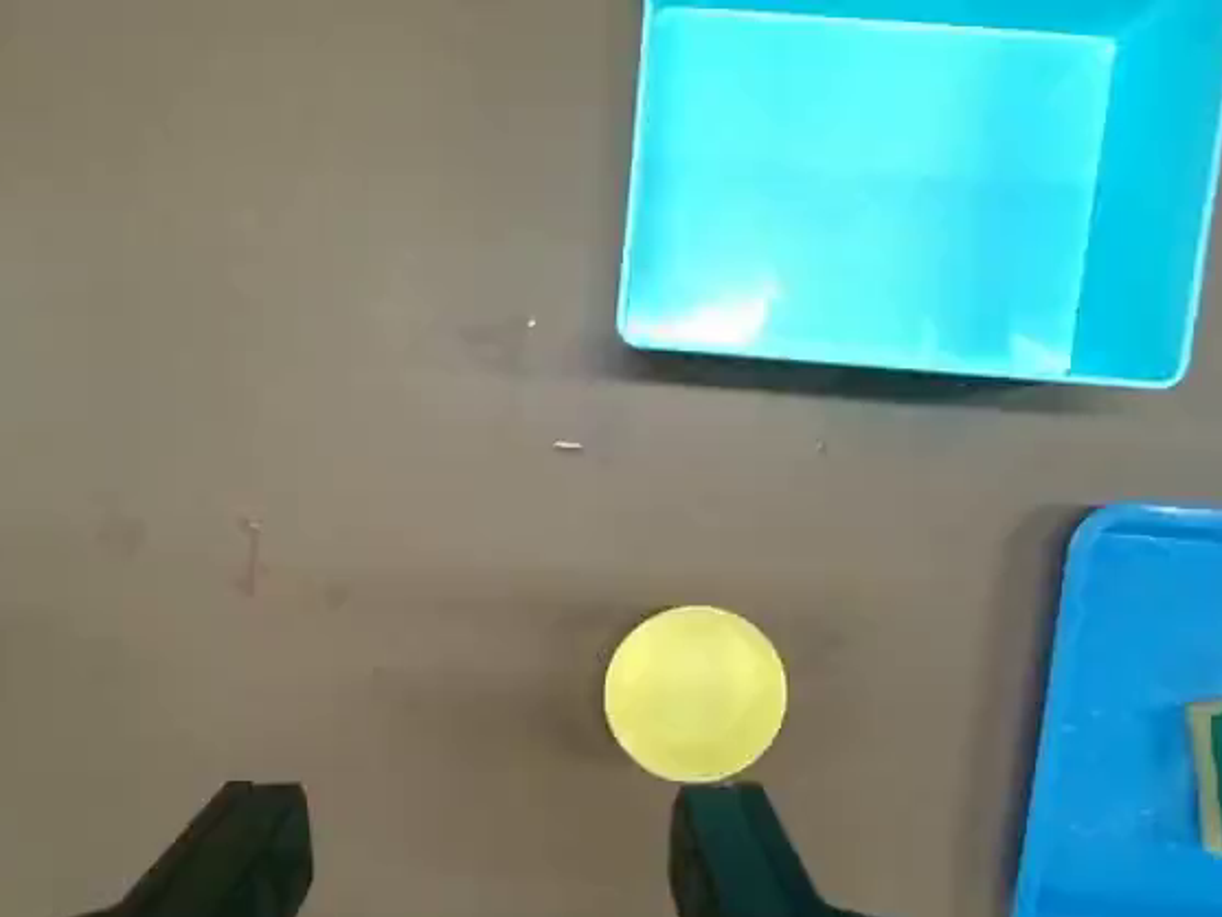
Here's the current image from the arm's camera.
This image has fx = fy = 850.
The sponge lands on which side, left or right, if the image is flipped top-to-bottom? -> Right.
Is it true that the sponge is anywhere but the left half of the image? -> Yes.
